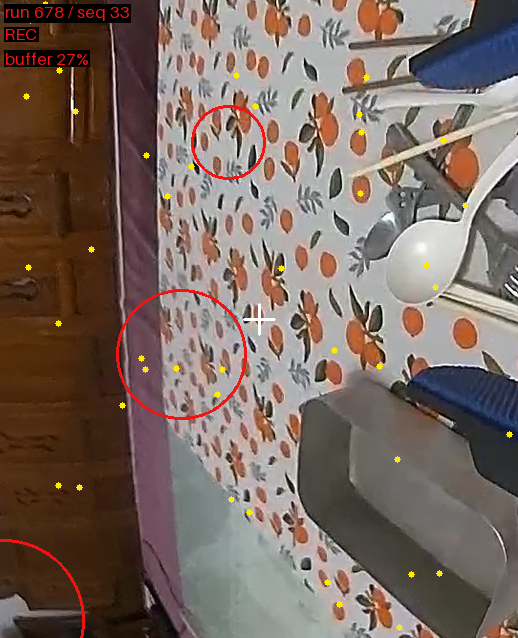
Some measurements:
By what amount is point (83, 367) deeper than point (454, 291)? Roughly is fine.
121 centimeters
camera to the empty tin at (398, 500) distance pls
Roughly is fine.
46 centimeters
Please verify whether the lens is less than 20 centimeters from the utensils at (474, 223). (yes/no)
no
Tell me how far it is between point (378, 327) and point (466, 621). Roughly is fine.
23 centimeters
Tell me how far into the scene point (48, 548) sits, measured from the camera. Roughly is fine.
183 centimeters
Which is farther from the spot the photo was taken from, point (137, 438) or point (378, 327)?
point (137, 438)
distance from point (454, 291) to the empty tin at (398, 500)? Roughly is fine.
19 centimeters
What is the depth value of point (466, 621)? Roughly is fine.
36 centimeters
